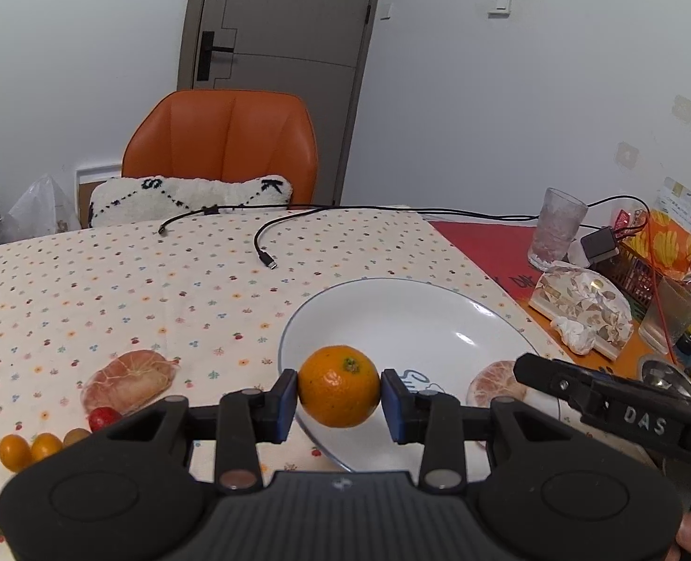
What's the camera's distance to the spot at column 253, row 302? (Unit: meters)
0.315 m.

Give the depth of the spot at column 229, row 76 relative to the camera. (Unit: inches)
52.0 in.

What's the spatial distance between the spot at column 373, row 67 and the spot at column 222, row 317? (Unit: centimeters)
159.7 cm.

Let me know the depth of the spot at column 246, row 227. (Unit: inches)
17.6 in.

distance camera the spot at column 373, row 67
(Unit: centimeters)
146.1 cm.

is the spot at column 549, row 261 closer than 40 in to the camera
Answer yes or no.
Yes.

